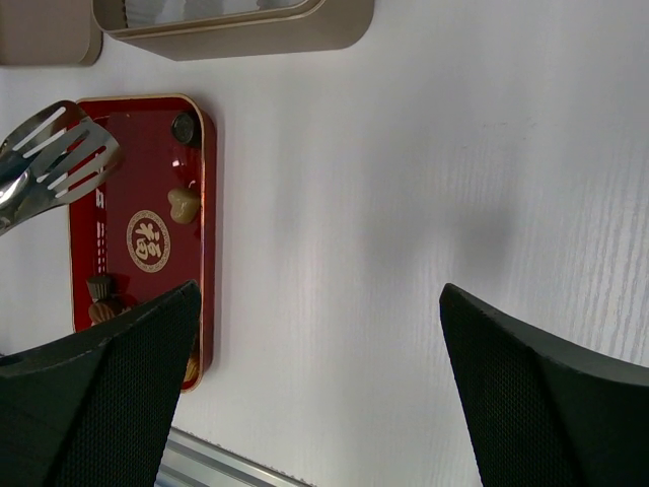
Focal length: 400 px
For someone facing the lens head-on, which arm, right or left, would have to reach across their body to touch the red tray seen at (106,218)?
left
Scanning the image from left to right, would you reach the gold emblem before or after the gripper?
before
If the photo were rotated a quarter turn clockwise, would the red tray seen at (106,218) end up nearer the top or bottom?
top
